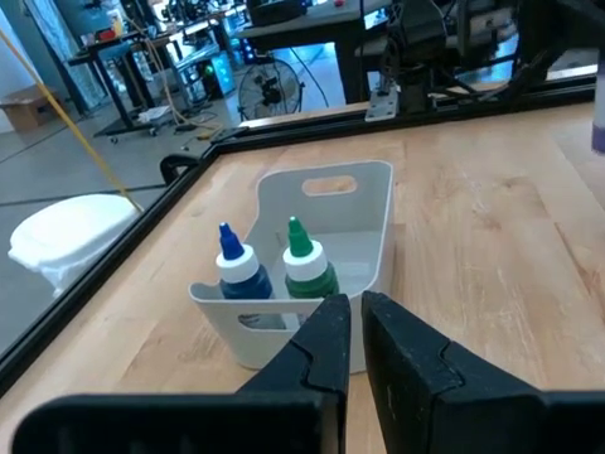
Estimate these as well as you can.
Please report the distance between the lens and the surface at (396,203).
around 19.6 inches
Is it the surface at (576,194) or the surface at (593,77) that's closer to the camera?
the surface at (576,194)
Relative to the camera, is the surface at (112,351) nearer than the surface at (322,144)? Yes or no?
yes
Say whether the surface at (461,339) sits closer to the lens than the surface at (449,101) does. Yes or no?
yes
